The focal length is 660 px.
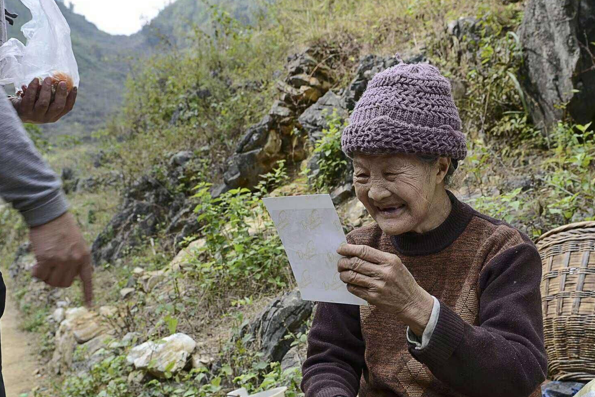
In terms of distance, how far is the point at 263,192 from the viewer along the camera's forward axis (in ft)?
21.4

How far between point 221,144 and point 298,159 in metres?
1.81

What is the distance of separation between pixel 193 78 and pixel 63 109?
879 cm

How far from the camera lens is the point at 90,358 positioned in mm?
5831

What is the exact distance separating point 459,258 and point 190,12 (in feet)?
102

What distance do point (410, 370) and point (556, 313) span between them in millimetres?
1373

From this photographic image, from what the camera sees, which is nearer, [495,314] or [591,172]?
[495,314]

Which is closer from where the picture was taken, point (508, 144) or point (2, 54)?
point (2, 54)

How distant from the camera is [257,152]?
24.8ft

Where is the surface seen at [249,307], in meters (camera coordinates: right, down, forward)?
(-0.37, 0.85, 5.15)

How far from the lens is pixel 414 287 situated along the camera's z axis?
1475 mm

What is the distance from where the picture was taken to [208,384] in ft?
13.3

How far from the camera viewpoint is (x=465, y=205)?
1.84m

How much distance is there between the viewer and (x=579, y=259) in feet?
9.11

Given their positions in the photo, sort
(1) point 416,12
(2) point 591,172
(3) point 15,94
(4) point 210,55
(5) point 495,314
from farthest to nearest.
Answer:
(4) point 210,55 → (1) point 416,12 → (2) point 591,172 → (3) point 15,94 → (5) point 495,314

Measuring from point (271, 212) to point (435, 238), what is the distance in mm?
473

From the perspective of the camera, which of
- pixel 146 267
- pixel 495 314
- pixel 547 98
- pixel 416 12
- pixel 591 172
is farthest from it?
pixel 146 267

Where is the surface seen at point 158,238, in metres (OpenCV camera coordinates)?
(-1.83, 0.53, 8.76)

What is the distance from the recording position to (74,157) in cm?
2017

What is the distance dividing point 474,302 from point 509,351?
212 millimetres

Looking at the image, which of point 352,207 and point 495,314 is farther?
point 352,207

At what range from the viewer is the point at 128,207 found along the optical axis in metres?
9.63

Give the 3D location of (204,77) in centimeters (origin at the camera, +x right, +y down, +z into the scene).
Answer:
(-143, -187, 1039)
